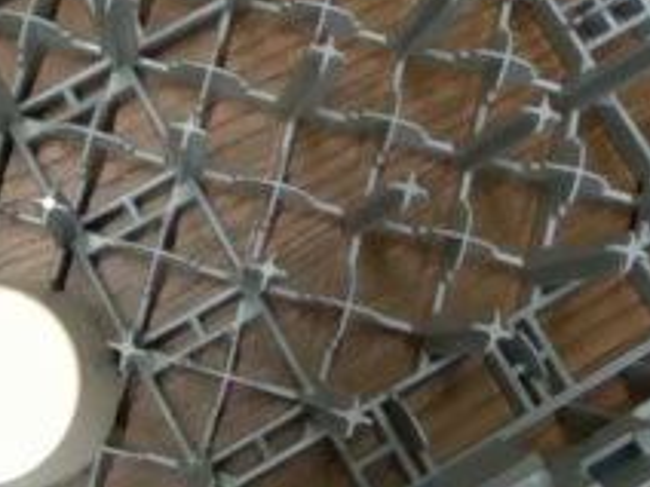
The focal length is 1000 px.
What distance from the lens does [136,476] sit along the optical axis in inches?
15.29

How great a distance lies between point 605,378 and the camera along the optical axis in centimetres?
41.2

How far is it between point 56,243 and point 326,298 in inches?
4.31

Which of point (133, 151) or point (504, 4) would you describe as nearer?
point (133, 151)

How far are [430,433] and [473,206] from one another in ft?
0.302

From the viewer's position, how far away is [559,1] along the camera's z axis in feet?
1.417

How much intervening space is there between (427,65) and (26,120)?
0.167m

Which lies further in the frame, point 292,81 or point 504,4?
point 504,4

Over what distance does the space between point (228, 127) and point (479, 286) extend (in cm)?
11.9

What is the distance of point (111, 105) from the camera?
39.7 centimetres

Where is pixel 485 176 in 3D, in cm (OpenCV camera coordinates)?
(6.4, -2.9, 42.2)

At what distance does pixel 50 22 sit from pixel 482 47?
0.180 m

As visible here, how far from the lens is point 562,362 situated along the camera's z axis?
0.411 meters

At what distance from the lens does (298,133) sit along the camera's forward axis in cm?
41.1

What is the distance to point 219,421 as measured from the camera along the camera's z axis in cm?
39.2

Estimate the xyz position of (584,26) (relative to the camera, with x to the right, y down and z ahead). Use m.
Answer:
(0.107, -0.092, 0.429)

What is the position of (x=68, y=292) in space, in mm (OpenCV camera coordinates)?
(-102, 19, 388)

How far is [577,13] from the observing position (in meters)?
0.427

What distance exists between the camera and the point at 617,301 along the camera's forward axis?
1.402ft

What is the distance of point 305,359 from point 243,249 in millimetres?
49
